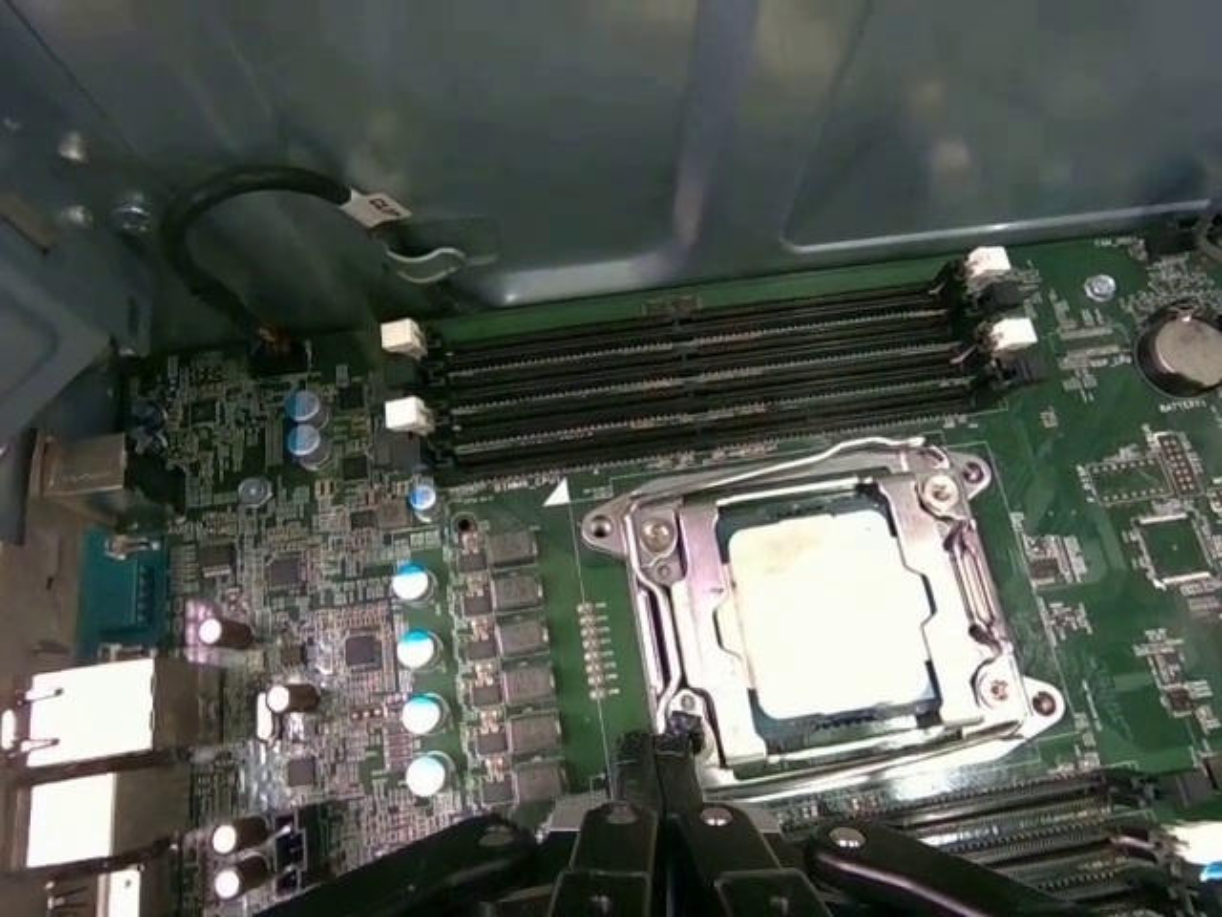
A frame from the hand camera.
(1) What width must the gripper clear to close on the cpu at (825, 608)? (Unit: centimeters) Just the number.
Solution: 5.0
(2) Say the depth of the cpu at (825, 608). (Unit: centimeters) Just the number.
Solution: 17.2
